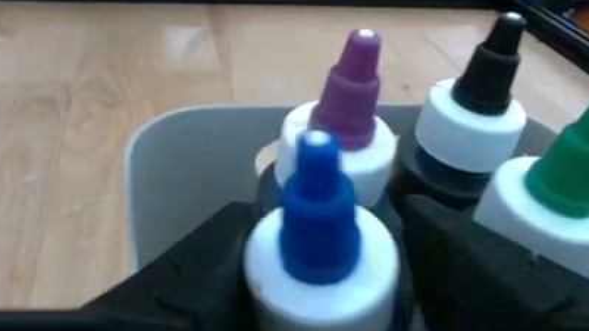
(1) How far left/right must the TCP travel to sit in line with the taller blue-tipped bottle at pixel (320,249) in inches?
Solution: 0.2 in to the left
